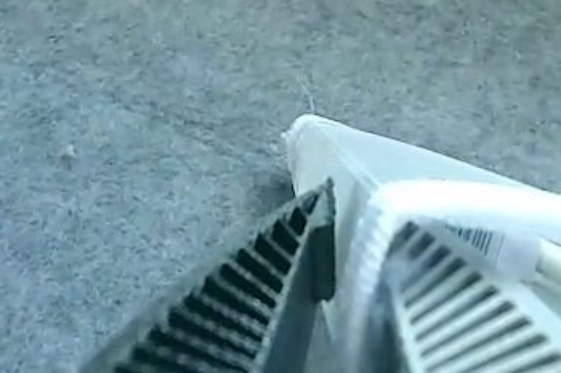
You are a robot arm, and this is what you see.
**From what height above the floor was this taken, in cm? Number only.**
29

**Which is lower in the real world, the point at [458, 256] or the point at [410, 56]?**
point at [410, 56]

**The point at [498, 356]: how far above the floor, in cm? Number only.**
20

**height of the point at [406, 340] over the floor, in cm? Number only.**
19

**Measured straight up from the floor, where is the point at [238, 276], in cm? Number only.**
18

